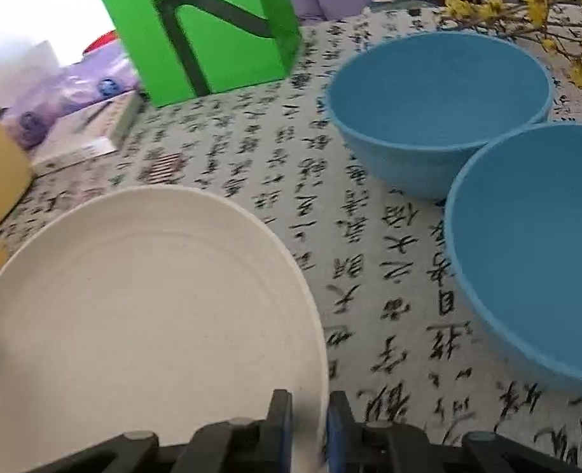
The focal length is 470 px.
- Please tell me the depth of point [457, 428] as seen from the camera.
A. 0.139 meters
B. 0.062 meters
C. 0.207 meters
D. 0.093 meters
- C
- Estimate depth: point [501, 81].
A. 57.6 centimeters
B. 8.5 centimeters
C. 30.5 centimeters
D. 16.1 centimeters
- C
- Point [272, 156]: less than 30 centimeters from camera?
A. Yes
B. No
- B
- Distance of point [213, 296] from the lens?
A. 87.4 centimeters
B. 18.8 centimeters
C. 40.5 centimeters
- B
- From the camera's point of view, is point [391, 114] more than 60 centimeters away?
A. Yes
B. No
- B
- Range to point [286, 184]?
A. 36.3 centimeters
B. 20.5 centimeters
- A
